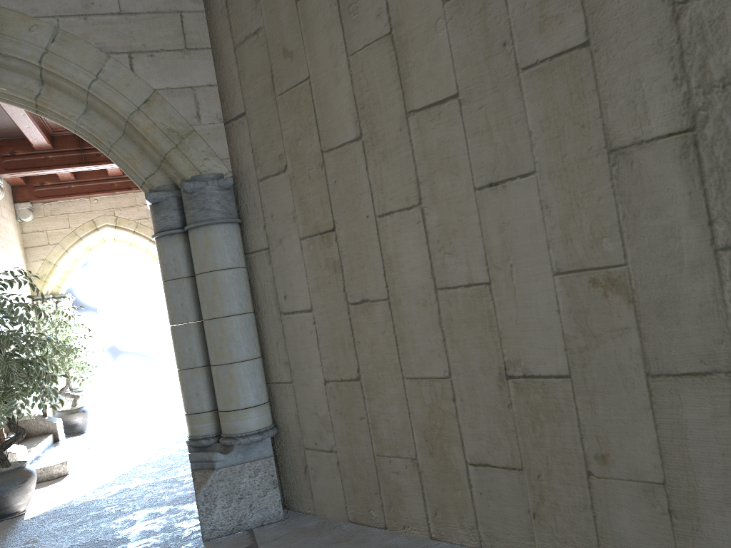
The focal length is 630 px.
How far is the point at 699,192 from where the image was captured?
1.75 m

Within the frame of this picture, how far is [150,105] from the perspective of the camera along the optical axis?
3.08m

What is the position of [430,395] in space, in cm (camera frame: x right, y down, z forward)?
(26, 37, 253)

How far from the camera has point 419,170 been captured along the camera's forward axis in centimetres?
243

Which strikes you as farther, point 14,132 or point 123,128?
point 14,132

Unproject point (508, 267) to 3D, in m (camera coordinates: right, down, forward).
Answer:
(0.50, -0.13, 2.20)

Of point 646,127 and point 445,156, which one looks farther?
point 445,156

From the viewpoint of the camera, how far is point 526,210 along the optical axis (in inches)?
83.8

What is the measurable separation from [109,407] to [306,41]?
830 cm

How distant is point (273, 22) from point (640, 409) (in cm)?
228

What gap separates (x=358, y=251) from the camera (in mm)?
2714

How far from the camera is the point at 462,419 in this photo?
2431 mm

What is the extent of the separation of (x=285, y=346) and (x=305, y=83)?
4.10 feet

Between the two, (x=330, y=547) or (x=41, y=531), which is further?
(x=41, y=531)

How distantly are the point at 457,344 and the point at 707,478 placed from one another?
3.05 feet

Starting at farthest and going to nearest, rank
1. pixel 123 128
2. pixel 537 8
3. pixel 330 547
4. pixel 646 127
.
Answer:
pixel 123 128, pixel 330 547, pixel 537 8, pixel 646 127

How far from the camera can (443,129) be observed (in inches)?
91.5

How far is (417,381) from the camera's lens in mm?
2568

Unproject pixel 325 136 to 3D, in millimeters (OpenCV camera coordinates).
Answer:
(-173, -730, 2767)

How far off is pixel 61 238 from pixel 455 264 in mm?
7353

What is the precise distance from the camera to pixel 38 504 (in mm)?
4333

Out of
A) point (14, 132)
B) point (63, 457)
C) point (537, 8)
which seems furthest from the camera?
point (14, 132)

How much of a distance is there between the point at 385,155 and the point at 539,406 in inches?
44.8
